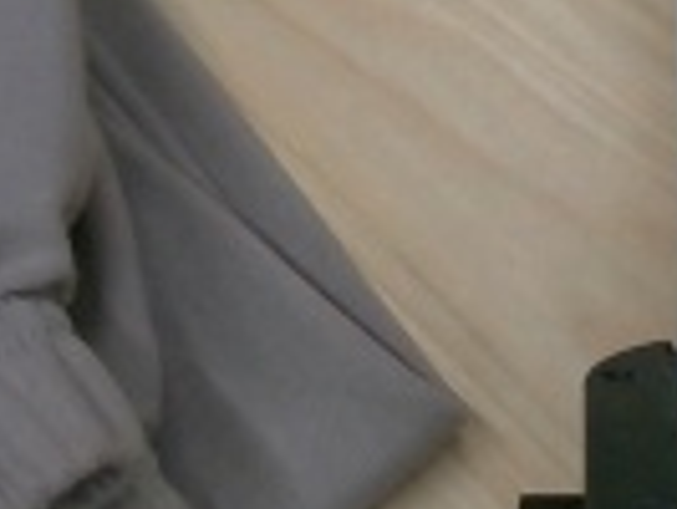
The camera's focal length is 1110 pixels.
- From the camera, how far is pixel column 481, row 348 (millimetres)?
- 188 mm.
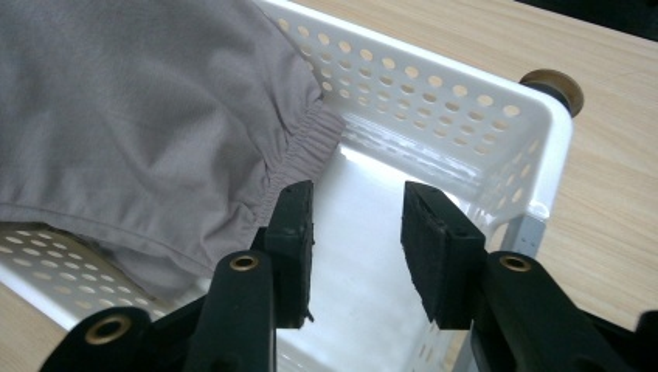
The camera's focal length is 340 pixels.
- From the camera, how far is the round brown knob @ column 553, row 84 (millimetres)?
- 277 mm.
